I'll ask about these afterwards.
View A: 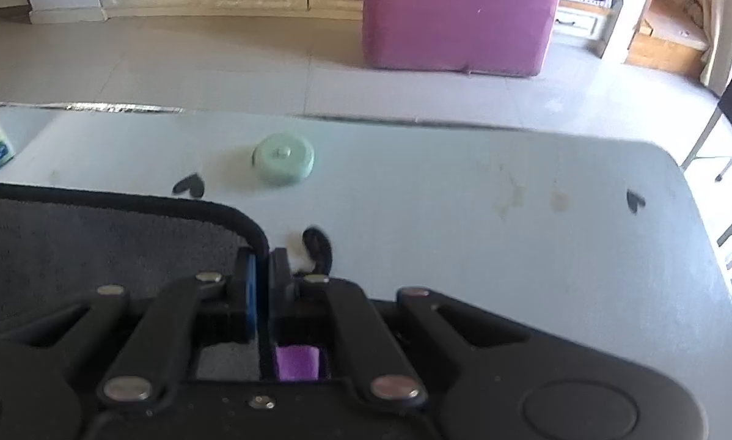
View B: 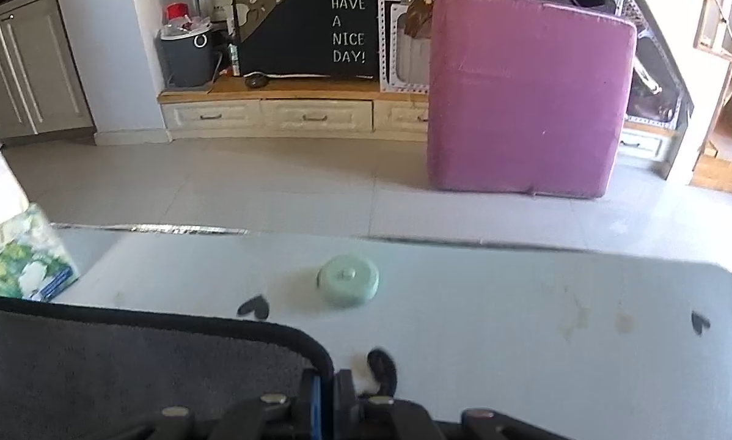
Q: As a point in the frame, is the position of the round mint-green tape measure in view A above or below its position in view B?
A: Above
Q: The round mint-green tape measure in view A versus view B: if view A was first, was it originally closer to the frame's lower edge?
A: No
